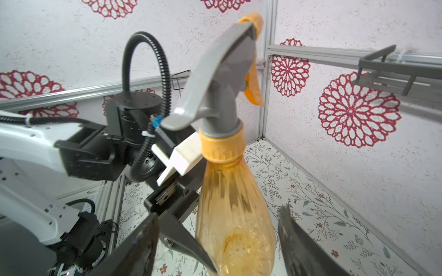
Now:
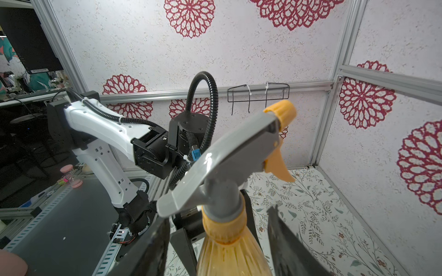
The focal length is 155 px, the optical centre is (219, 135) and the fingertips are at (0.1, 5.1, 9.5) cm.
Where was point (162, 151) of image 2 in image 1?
[105, 149]
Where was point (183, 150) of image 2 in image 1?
[133, 136]
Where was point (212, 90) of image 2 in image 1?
[158, 53]
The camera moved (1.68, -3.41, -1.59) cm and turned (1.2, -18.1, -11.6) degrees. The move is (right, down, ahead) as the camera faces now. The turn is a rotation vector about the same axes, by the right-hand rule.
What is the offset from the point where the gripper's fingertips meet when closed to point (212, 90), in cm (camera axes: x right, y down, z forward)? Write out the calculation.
In image 1: (158, 53)
Lens distortion: small
With the camera's turn undone = (158, 53) rotated by (-1.2, 18.1, 11.6) degrees = (226, 56)
Disparity in y = 56 - 90 = -34 px
Pixels from centre = 56 - 135 = -79 px
Depth = (focal length · move down - pixels from centre · move ahead) / disparity = (155 · (-3.41) - (-79) · (-1.59)) / (-34) = (-528.55 - 125.61) / (-34) = -654.16 / (-34) = 19.2 cm
Right of the camera ≈ -0.9 cm
Down from the camera ≈ -5.2 cm
From the fingertips = (right, down, depth) - fingertips = (-0.9, -5.2, 19.2) - (0.1, 5.1, 9.5) = (-1.0, -10.3, 9.7) cm
Between the fingers? no
